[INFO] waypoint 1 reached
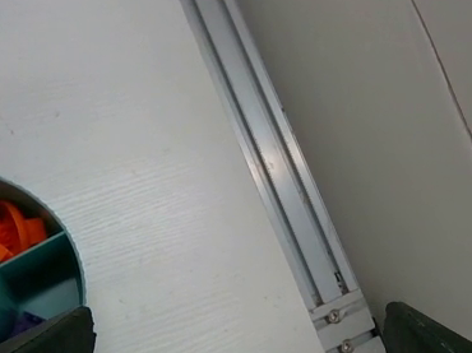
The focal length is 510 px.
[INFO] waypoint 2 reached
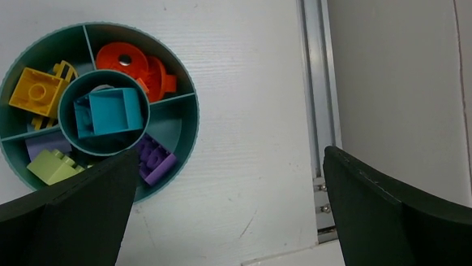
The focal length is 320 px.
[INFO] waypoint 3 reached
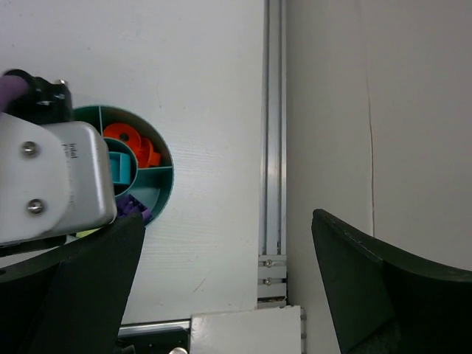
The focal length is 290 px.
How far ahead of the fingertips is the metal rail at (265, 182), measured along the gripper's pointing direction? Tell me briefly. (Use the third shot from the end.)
About 263 millimeters.
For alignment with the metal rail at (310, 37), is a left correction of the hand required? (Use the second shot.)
no
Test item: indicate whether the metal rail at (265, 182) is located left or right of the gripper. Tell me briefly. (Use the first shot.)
Confirmed: right.
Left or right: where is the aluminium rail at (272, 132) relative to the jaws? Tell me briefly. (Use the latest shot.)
Right for the aluminium rail at (272, 132).
